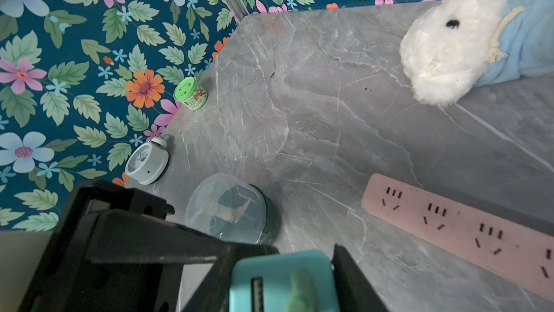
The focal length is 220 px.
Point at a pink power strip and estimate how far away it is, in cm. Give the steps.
Position in the image: (478, 232)
Edges: (467, 260), (488, 213)
Apparent size = √((488 - 467)² + (260 - 213)²) = 51 px
Physical size ≈ 4.6 cm
Distance = focal length × physical size / apparent size = 220 × 4.6 / 51 = 19.8 cm
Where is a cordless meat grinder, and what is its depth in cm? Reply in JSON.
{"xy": [230, 212], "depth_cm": 24.2}
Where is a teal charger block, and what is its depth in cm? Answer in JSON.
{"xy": [261, 289], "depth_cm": 7.2}
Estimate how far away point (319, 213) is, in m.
0.30
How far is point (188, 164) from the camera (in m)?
0.49
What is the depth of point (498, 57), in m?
0.22
